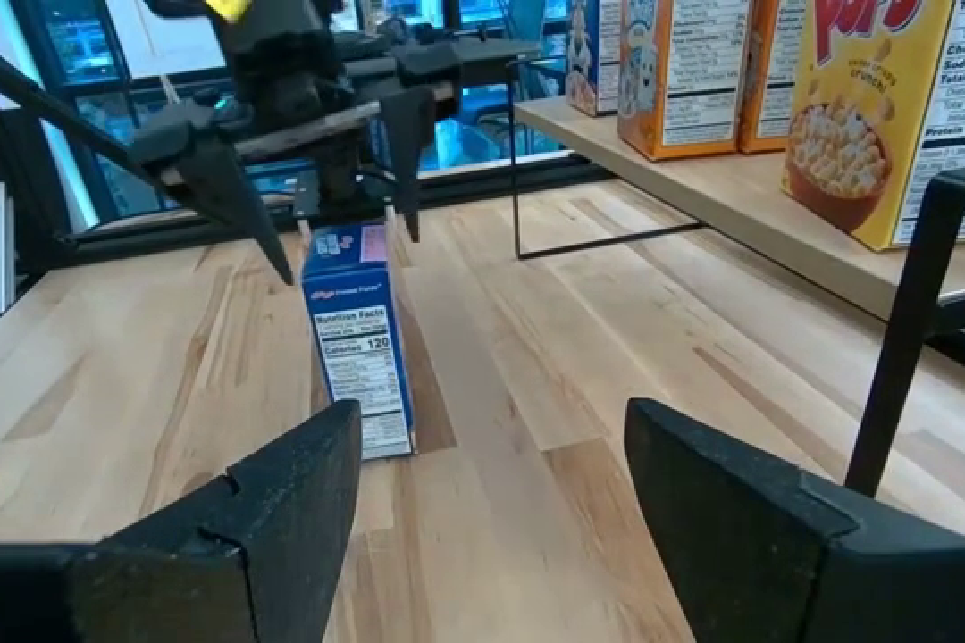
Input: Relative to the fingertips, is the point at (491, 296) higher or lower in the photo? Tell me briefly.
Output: In the photo, the point at (491, 296) appears higher than the fingertips.
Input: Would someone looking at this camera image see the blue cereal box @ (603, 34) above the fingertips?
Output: Yes.
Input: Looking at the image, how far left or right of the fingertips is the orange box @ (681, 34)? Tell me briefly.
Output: It's 9.7 cm to the right.
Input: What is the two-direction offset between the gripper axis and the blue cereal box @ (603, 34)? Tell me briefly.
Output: Move 9.4 cm to the right and 10.0 cm up.
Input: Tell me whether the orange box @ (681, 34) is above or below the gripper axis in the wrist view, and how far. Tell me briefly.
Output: Shift 8.6 cm up to line up.
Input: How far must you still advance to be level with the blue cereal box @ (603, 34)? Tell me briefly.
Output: Close to 33.4 cm.
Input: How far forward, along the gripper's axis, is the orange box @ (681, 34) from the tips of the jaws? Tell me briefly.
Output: Looks like 19.8 cm.
